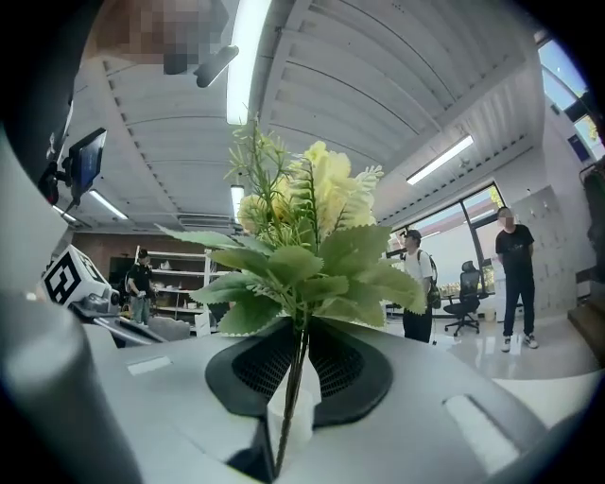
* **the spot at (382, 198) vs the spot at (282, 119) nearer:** the spot at (282, 119)
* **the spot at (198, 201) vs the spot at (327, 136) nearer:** the spot at (327, 136)
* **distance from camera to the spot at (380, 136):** 1.51 m
